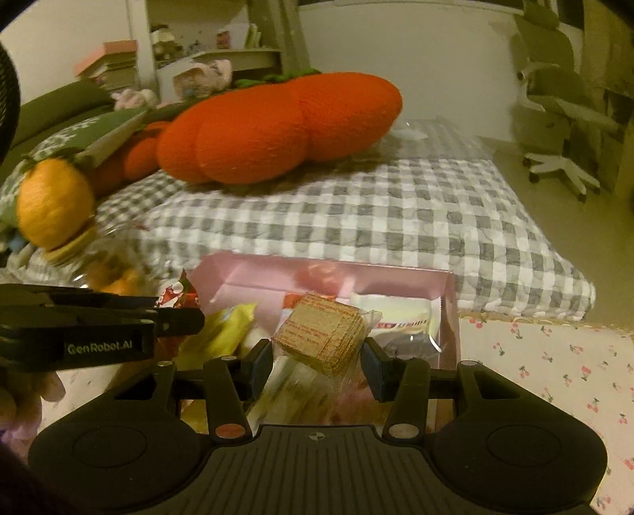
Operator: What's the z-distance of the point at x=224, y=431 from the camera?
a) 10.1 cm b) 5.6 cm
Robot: b) 5.6 cm
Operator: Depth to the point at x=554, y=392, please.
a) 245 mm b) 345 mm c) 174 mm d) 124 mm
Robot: c) 174 mm
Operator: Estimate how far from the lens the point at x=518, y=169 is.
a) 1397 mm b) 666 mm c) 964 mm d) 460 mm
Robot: a) 1397 mm
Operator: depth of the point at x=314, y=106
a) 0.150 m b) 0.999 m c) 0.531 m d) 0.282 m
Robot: d) 0.282 m
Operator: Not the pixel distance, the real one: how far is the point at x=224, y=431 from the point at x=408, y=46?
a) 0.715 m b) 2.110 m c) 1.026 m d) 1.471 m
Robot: b) 2.110 m
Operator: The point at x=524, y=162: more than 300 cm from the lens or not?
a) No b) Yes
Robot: a) No
